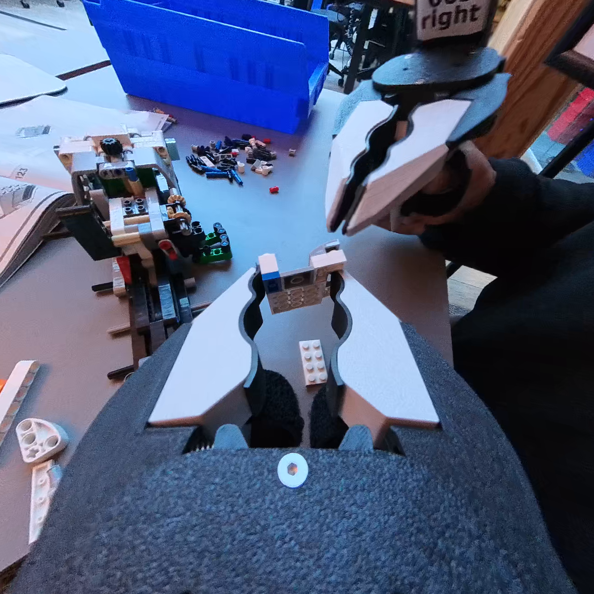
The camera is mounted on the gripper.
Question: Report the depth value at the worktop at [289, 218]. (Unit: centimeters)
Answer: 26.8 centimetres

Question: Quick one: depth of the white plate at [313, 361], in centimeters?
Answer: 17.9 centimetres

Question: Estimate the distance between the camera and the small white-grey sub-assembly at [299, 279]. (Unit: centimeters)
Answer: 12.2 centimetres

Question: Has the spot at pixel [245, 50] got more than 49 centimetres of space between it and the camera? Reply YES or NO.
Answer: NO

Question: I need to know which of the spot at pixel [352, 22] and the spot at pixel [14, 519] is farther from the camera.
Answer: The spot at pixel [352, 22]

